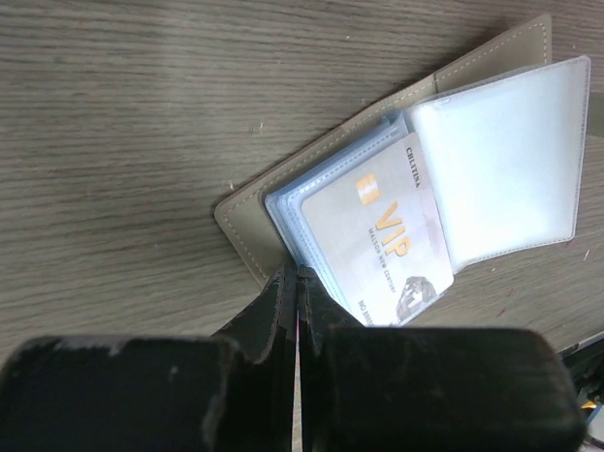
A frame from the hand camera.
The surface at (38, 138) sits 4.1 inches from the camera.
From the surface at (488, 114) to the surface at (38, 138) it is 6.0 inches.
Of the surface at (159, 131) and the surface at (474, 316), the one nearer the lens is the surface at (159, 131).
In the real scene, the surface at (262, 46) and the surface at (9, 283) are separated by 4.2 inches, point to point.
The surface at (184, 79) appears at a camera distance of 4.6 inches.
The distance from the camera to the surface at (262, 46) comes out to 4.9 inches.
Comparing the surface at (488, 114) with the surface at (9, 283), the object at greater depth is the surface at (488, 114).
